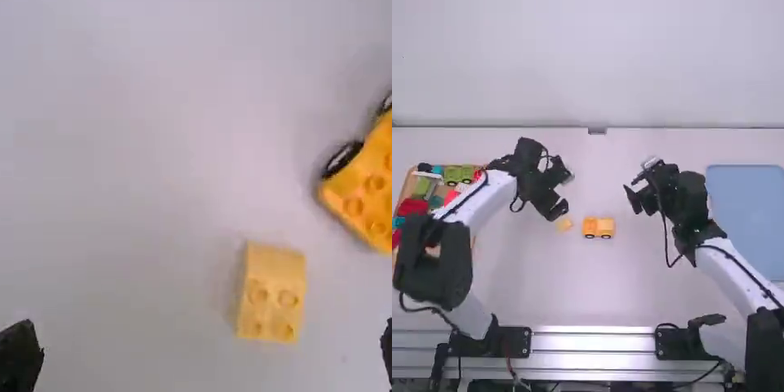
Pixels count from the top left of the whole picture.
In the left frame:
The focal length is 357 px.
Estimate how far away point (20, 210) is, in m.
0.194
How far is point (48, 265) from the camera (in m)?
0.195
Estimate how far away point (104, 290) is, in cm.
19.7
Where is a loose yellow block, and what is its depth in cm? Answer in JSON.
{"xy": [272, 292], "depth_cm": 18.0}
